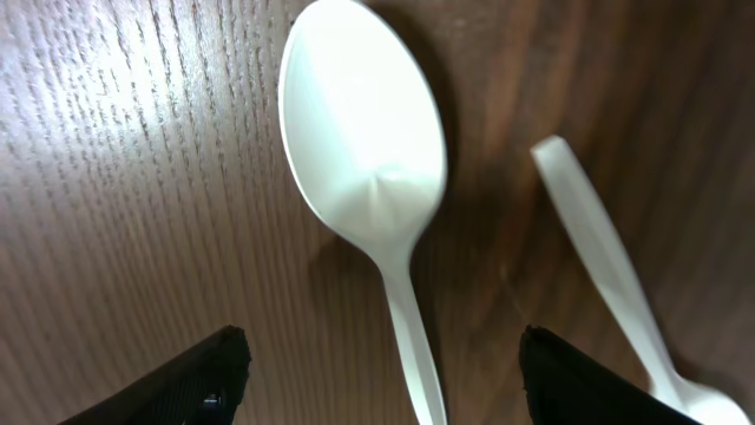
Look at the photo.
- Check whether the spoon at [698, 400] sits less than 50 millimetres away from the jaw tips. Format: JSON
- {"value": false}
